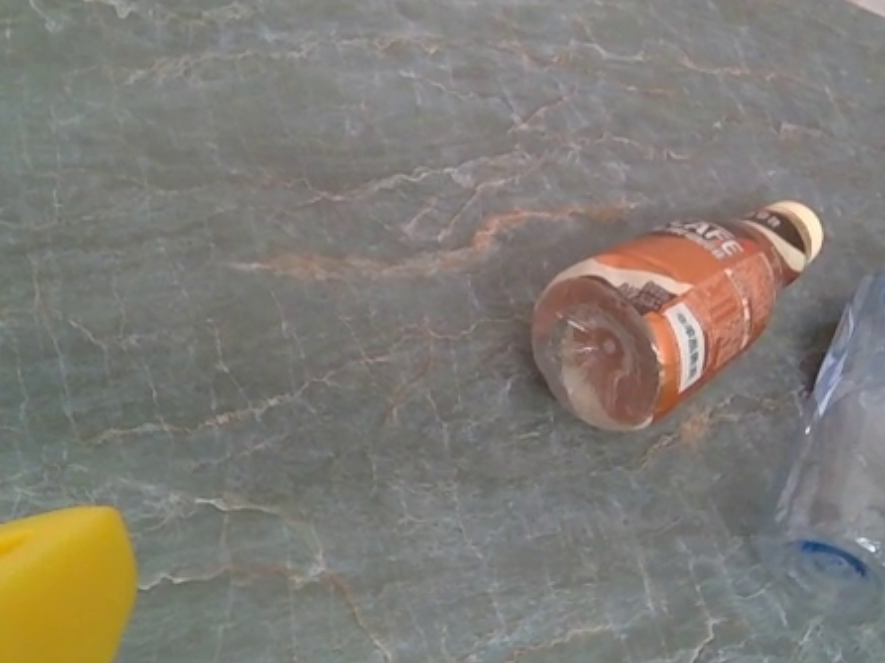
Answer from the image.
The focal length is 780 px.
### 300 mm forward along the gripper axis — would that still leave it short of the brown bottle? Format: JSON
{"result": false}

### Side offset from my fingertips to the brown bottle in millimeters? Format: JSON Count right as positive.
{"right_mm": 39}

